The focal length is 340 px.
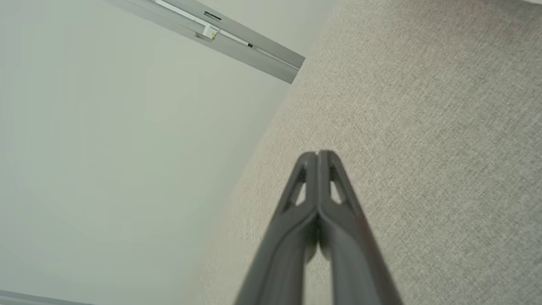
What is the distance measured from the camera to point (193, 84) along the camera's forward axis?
2.367 feet

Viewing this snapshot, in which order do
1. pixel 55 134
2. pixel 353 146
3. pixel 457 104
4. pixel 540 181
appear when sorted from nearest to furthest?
pixel 540 181, pixel 457 104, pixel 353 146, pixel 55 134

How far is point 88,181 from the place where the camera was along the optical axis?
2.680 feet

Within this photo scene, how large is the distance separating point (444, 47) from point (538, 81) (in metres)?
0.078

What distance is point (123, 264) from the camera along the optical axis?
0.975 m

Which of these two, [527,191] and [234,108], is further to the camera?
[234,108]

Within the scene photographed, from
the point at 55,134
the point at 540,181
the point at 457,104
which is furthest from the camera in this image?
the point at 55,134

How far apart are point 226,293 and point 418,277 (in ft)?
0.947

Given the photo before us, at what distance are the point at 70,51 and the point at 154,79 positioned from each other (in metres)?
0.154

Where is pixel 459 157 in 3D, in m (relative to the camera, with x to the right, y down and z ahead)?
(0.108, 0.003, 0.184)

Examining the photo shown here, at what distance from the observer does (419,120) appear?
0.729 ft

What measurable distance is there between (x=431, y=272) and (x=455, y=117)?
0.092 metres

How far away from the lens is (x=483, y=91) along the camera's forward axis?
18.2 centimetres

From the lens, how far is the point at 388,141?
24.4 centimetres

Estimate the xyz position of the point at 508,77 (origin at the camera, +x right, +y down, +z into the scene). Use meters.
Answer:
(0.130, -0.041, 0.170)

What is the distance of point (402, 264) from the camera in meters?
0.197

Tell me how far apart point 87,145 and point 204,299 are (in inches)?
18.13

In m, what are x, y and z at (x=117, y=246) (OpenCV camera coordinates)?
(-0.398, 0.243, 0.934)

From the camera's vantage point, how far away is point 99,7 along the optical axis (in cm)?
62.4

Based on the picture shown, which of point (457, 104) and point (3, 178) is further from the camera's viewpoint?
point (3, 178)

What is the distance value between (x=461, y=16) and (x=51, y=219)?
0.950m

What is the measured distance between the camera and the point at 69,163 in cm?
78.4
